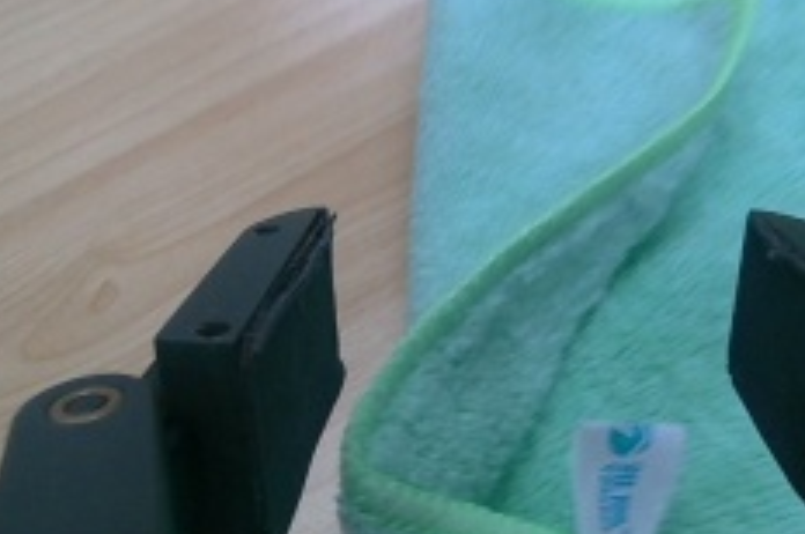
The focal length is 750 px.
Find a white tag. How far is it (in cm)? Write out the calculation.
Location: (626, 455)
Opposite edges: (577, 513), (664, 513)
Size in pixels = 664 − 577 = 87 px
True size ≈ 1.7 cm
Depth = focal length × true size / size in pixels = 750 × 1.7 / 87 = 14.7 cm
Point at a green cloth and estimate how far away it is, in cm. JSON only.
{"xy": [782, 60], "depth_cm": 20.0}
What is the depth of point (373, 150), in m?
0.199
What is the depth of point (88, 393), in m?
0.073
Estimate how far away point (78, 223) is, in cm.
19.7
